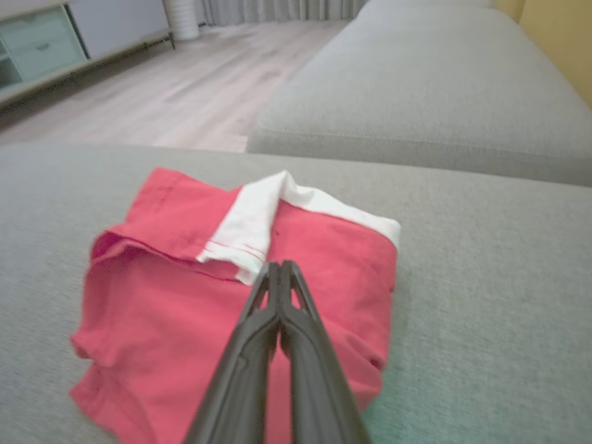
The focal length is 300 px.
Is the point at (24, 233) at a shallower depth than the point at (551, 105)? Yes
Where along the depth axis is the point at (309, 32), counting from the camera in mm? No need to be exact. About 2710mm
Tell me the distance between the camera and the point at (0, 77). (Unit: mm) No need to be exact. About 1633mm
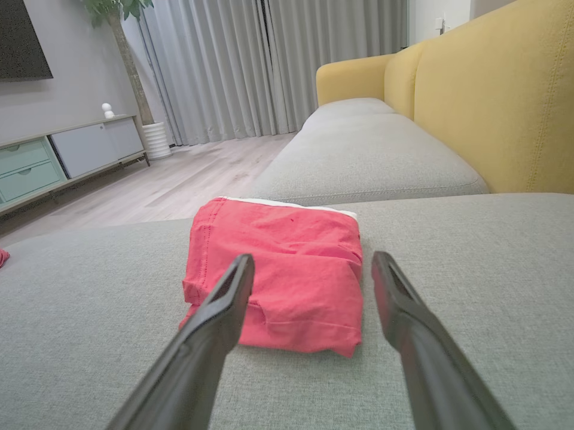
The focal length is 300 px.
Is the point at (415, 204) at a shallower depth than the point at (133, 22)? Yes
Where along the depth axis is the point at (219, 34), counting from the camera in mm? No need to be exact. About 3482mm
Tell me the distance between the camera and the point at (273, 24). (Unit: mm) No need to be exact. About 3336mm
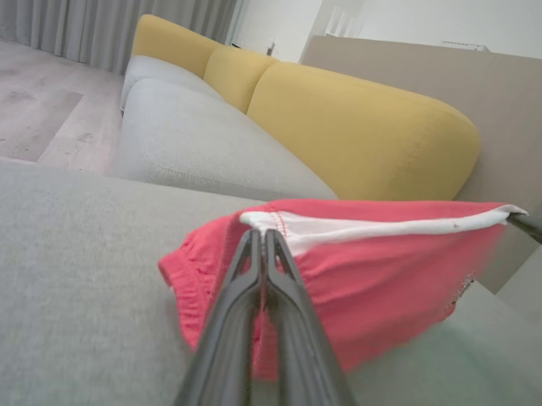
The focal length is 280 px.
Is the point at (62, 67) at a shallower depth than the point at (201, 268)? No
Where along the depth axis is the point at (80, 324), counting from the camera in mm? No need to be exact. About 162mm
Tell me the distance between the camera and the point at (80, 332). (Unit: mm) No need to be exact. About 157mm
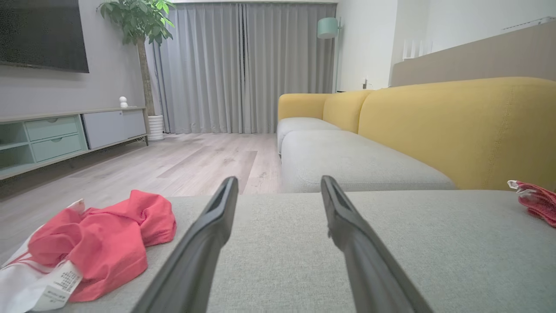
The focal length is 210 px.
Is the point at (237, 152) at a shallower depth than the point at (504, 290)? No
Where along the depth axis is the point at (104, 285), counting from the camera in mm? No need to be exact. About 236mm
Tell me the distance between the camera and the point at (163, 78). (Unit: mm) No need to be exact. About 3484mm
